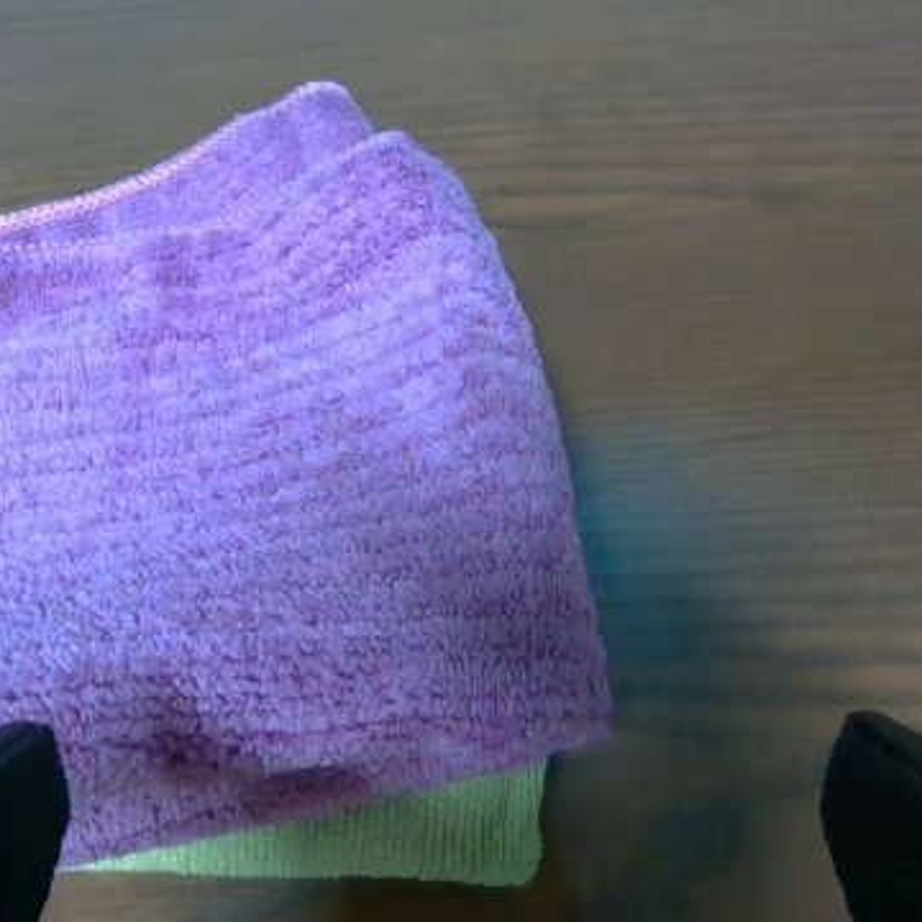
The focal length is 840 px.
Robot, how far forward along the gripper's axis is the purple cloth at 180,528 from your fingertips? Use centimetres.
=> 6.9 centimetres.
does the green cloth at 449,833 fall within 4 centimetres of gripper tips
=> No.
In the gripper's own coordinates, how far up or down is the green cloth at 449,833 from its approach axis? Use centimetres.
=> Down 6.0 centimetres.
